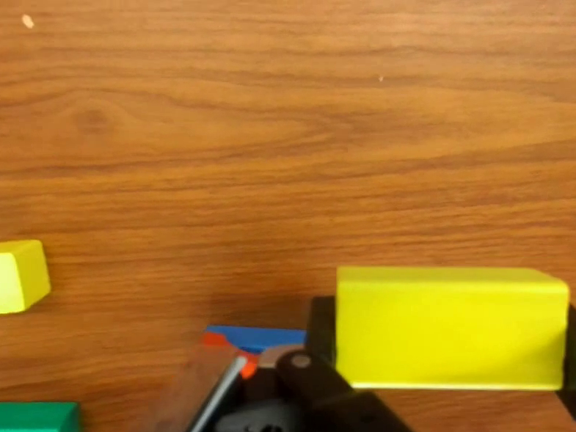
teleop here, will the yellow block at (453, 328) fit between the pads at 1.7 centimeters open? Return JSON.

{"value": false}

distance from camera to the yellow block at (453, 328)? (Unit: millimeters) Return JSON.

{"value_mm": 145}

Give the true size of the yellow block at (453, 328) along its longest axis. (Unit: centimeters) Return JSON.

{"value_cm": 6.1}

